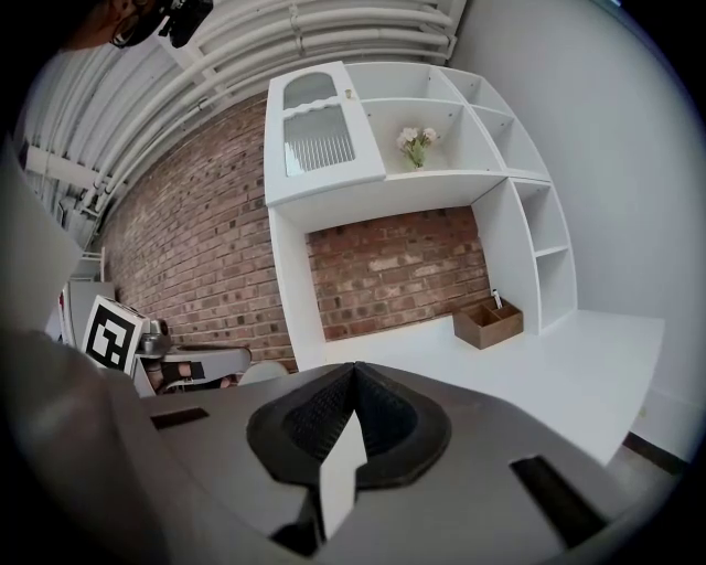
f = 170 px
Q: distance between the cabinet door at column 319, row 130 and pixel column 330, row 267? [cm] Just the number.
48.2
Tell me the distance between the camera and pixel column 460, row 363. [cm] Just the number.
57.0
Please report the distance between the lens and the cabinet door at column 319, row 130. [cm] Just the number.
37.1
